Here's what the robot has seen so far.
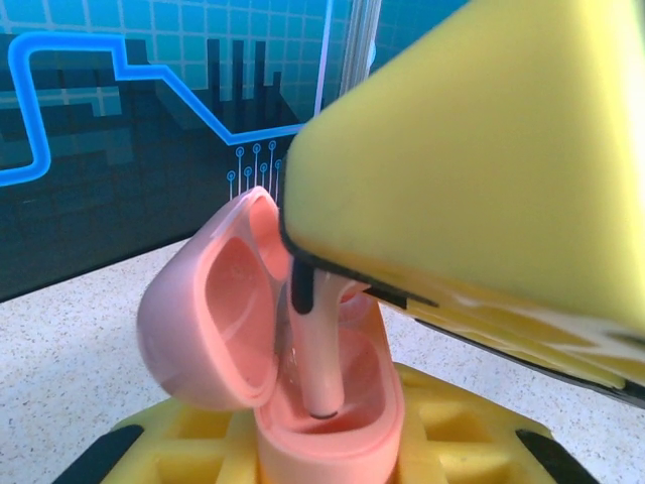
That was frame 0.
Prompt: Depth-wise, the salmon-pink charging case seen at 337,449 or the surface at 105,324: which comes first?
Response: The salmon-pink charging case seen at 337,449

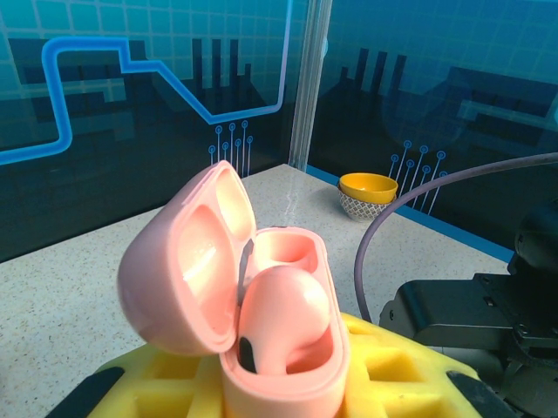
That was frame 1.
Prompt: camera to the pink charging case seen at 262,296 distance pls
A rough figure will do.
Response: 5 cm

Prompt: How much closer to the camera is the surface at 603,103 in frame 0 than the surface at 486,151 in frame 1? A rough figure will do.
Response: 61 cm

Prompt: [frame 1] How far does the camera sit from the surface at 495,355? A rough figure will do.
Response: 19 cm

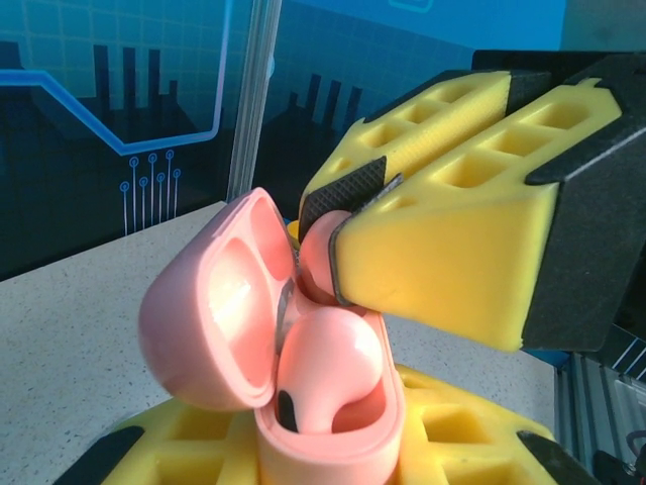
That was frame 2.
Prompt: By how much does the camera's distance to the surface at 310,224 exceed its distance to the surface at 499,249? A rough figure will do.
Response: 2 cm

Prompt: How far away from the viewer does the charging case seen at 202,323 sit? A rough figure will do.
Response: 4 cm

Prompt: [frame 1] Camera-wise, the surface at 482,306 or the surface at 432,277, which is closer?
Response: The surface at 482,306

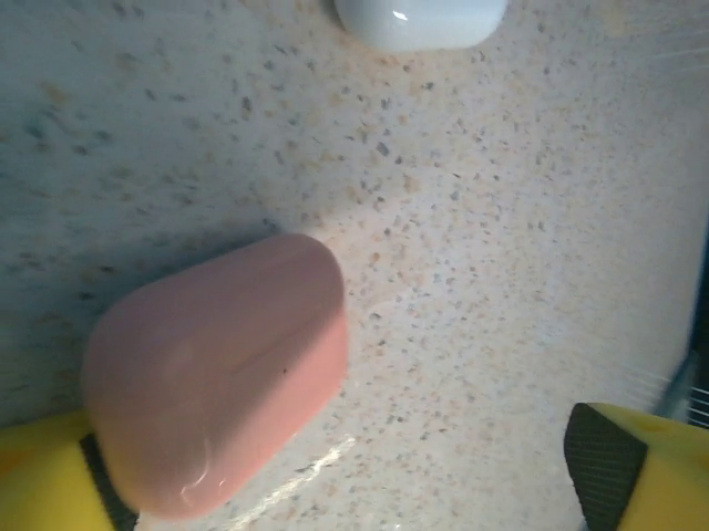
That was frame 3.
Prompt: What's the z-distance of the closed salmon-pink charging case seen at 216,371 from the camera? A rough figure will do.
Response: 7 cm

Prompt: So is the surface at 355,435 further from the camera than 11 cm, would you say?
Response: Yes

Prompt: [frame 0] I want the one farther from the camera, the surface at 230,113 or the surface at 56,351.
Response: The surface at 230,113

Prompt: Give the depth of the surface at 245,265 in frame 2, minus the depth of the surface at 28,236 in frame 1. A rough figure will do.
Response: -44 cm

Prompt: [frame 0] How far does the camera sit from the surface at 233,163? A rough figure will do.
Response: 66 cm

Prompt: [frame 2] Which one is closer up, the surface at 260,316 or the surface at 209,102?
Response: The surface at 260,316

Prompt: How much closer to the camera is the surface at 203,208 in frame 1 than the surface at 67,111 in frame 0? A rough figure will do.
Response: 38 cm

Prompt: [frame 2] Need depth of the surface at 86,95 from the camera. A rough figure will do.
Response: 52 cm

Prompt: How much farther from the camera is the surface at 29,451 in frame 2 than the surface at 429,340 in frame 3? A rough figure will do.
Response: 19 cm

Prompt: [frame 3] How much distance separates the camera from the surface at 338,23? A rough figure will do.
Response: 11 cm

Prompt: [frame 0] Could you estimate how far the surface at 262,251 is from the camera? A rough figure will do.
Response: 8 cm

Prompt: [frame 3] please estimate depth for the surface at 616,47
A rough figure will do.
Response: 22 cm

